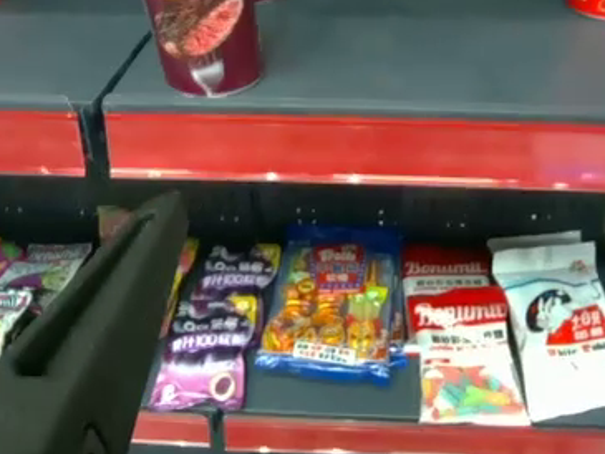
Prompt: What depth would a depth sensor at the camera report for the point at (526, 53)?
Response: 372 millimeters.

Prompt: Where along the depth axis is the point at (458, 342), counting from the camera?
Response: 639 millimeters.

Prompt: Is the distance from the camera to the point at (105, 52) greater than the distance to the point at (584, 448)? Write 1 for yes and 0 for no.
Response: 0

